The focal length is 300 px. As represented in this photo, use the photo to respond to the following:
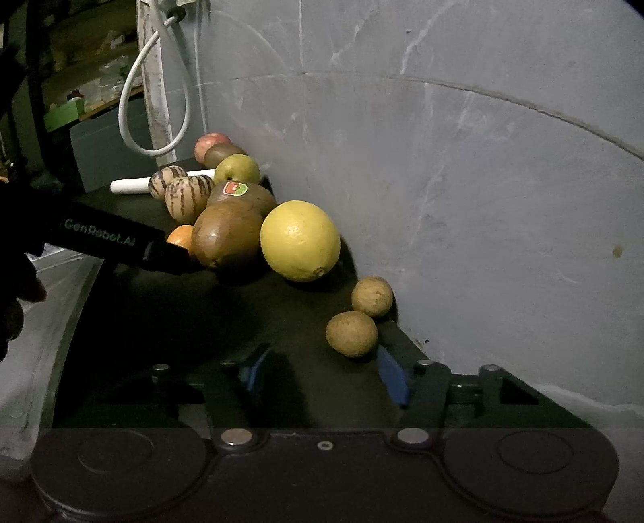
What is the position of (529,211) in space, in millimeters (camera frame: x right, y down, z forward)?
(76, -25, 94)

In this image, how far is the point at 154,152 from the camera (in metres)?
0.583

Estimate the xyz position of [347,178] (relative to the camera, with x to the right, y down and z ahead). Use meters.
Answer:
(0.014, -0.067, 0.196)

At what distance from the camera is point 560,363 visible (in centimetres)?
9.5

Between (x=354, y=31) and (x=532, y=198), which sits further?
(x=354, y=31)

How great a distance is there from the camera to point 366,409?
14.6cm

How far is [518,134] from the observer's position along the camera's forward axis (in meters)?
0.085

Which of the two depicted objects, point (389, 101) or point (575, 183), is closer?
point (575, 183)

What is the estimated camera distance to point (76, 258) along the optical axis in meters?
0.254

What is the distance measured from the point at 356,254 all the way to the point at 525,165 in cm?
14.2

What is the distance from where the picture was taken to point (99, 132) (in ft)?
2.567

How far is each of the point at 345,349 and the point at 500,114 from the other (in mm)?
136

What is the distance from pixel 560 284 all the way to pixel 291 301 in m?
0.165

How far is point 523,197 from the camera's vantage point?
94 mm

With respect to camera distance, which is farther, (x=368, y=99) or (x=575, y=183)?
(x=368, y=99)

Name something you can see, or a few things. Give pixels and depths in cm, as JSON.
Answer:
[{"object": "yellow citrus", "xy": [300, 239], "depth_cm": 19.0}]

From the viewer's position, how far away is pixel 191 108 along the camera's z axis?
57.9cm

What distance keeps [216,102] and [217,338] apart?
0.501 metres
